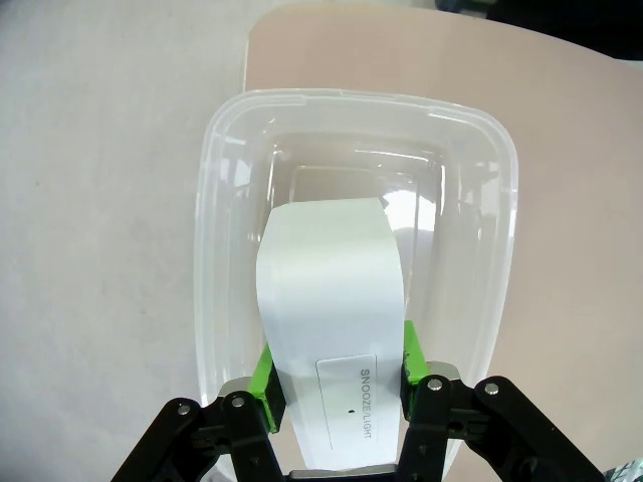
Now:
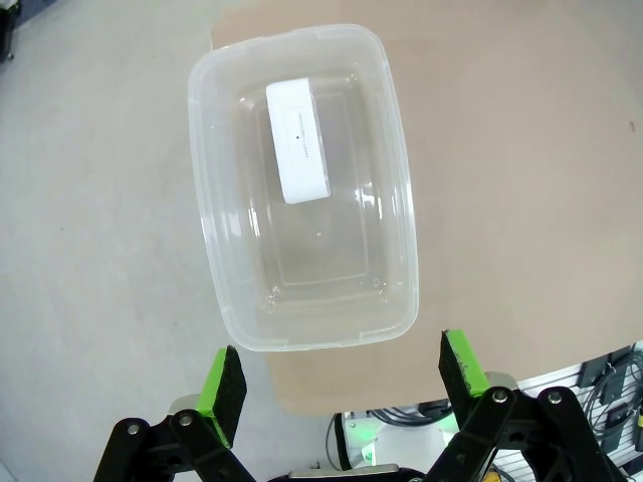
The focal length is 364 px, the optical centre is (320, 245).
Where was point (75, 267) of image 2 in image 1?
[49, 226]
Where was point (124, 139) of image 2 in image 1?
[123, 99]
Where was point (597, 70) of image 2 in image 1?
out of view
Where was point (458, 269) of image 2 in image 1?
hidden
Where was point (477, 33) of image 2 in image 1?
[592, 135]
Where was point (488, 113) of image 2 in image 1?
[575, 241]
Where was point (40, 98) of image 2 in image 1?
[45, 36]
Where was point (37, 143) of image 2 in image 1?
[32, 83]
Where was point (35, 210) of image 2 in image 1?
[18, 155]
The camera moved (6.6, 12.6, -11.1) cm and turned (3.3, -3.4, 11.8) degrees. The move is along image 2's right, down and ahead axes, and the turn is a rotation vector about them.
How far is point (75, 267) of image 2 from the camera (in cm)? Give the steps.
Match in image 1: (49, 226)
Lens distortion: too large to triangulate
Estimated depth ≈ 147.7 cm
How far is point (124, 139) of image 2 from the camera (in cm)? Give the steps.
Match in image 1: (123, 99)
Lens distortion: too large to triangulate
Estimated depth ≈ 135.8 cm
